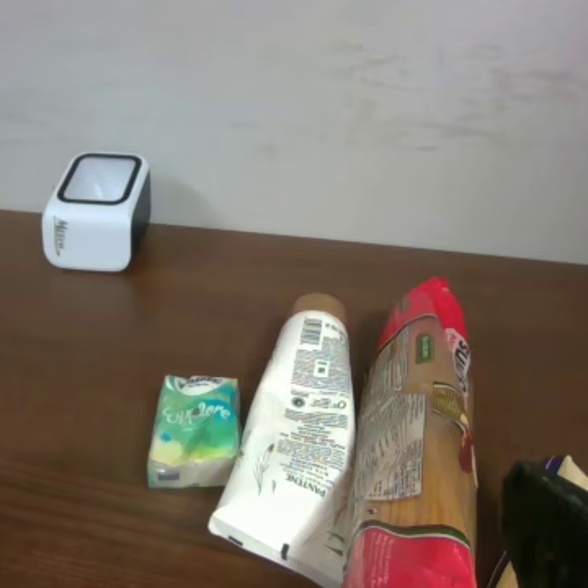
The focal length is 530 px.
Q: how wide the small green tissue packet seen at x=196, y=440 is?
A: approx. 0.049 meters
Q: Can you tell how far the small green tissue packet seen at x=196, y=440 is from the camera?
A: approx. 0.298 meters
